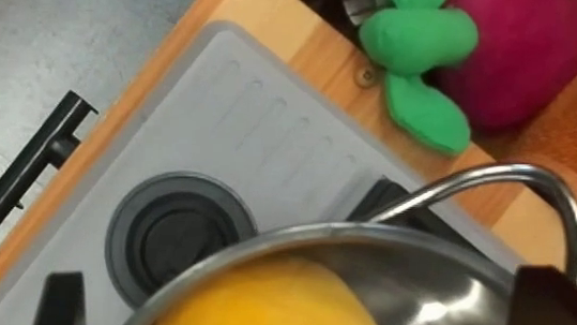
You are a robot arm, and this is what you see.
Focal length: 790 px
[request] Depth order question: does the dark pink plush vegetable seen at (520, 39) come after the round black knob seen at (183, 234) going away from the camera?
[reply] yes
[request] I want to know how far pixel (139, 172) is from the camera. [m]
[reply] Looks like 0.250 meters.
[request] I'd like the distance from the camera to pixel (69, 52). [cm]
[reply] It's roughly 78.4 centimeters from the lens.
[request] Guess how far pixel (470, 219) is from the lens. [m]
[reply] Maybe 0.268 meters.
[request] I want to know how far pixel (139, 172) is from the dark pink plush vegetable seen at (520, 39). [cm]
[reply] I get 13.8 centimeters.
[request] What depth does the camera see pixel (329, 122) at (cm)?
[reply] The camera is 25.8 centimeters from pixel (329, 122).
